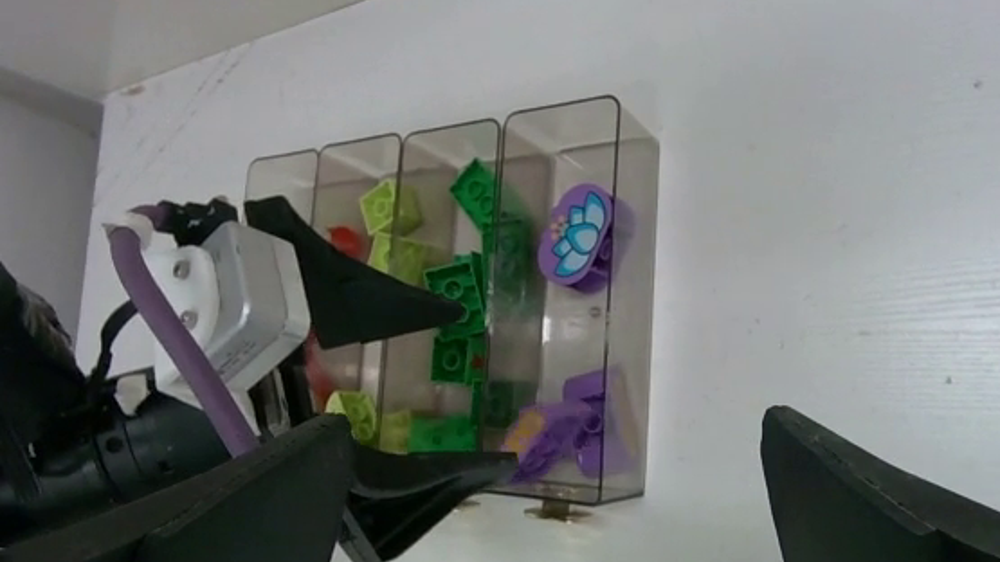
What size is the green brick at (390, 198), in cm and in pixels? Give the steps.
Actual size ≈ 3.8 cm
Endpoints: (390, 179), (390, 229)
Apparent size = 229 - 179 = 50 px
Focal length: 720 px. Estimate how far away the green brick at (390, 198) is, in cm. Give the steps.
Distance from the camera = focal length * actual size / apparent size = 720 * 3.8 / 50 = 54.7 cm
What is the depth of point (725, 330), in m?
0.41
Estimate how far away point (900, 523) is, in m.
0.09
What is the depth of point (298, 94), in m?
0.61
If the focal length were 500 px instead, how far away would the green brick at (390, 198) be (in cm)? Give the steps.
Distance from the camera = focal length * actual size / apparent size = 500 * 3.8 / 50 = 38.0 cm
